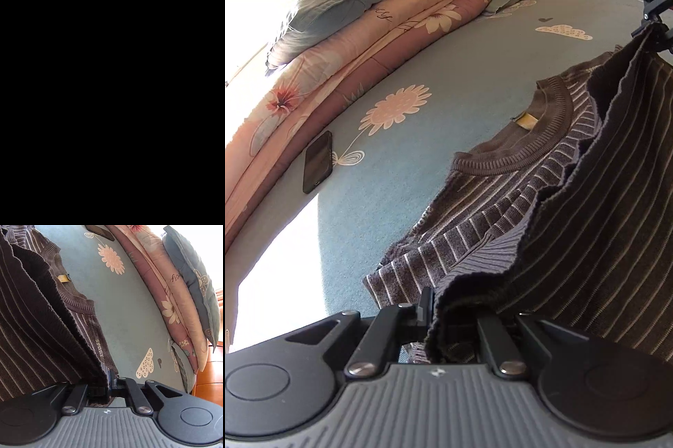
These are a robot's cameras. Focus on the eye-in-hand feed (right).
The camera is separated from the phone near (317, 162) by 453mm.
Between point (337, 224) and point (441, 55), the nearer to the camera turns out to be point (337, 224).
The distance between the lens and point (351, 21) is 438mm.
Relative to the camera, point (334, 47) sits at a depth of 444mm.
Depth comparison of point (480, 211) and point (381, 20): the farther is point (381, 20).
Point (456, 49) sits 493mm from the camera.
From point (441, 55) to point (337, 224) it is 451mm.
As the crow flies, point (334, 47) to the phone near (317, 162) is 285mm.
